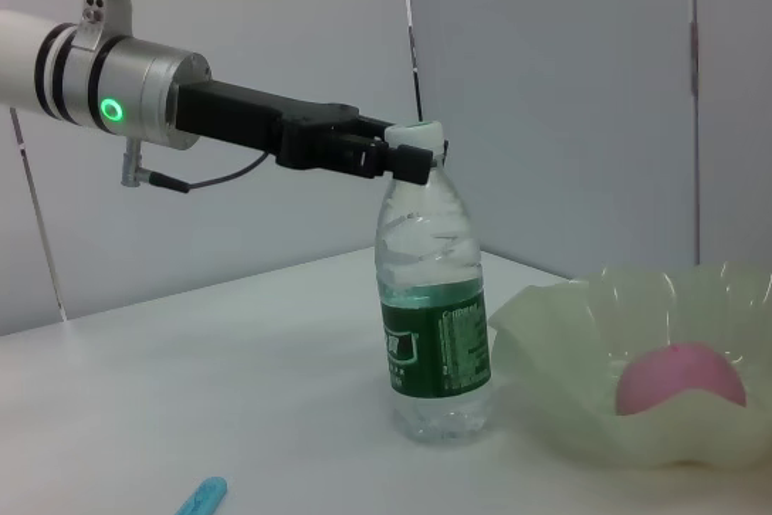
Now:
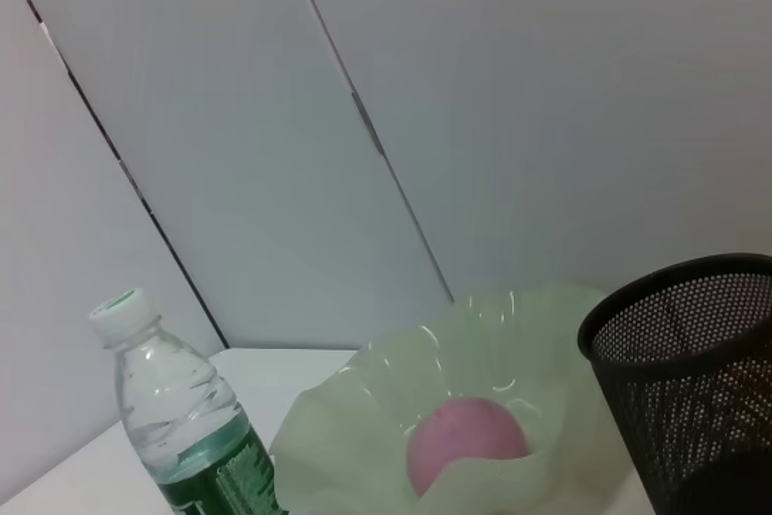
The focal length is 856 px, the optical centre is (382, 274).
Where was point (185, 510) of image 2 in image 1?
[399, 337]
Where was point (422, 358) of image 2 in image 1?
[654, 302]
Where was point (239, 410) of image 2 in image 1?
[478, 274]
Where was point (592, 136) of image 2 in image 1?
out of view
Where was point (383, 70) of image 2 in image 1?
[740, 5]
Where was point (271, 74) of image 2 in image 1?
out of view
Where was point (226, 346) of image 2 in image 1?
hidden
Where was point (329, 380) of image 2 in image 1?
[556, 287]
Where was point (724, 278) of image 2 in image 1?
out of view
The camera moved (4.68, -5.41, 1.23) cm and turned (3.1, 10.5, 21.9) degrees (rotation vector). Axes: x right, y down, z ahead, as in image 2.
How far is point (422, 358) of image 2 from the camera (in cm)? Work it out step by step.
Same point in image 1: (654, 302)
Lens distortion: small
Corrected for the turn = (654, 302) rotated by (-3.1, -10.5, -21.9) degrees = (492, 275)
Shift in y = 275 − 358 = -83 px
Pixels from centre = 275 − 274 = 1 px
Depth = (focal length × move down − pixels from centre × move ahead) / shift = (856 × (-5.41) − 1 × 1.23) / (-83) = (-4630.96 − 1.23) / (-83) = -4632.19 / (-83) = 55.8 cm
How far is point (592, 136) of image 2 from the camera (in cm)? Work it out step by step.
Same point in image 1: out of view, so can't triangulate
Estimated depth ≈ 46.4 cm
